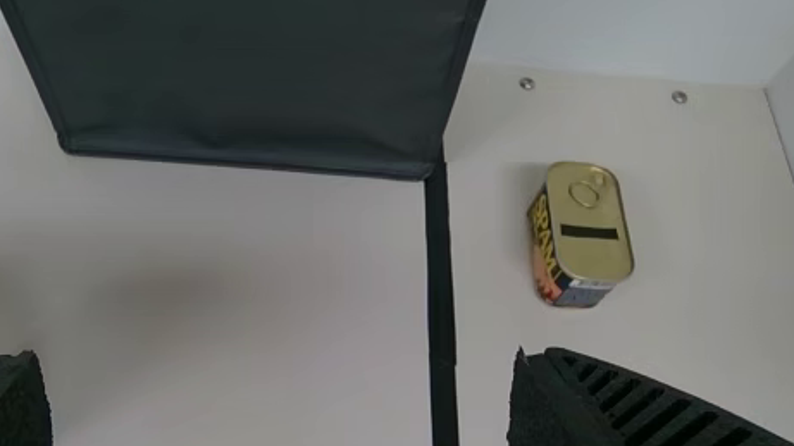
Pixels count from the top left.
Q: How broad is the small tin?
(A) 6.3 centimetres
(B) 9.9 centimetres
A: A
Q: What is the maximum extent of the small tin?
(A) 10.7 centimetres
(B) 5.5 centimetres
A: A
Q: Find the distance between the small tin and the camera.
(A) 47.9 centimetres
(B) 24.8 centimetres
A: A
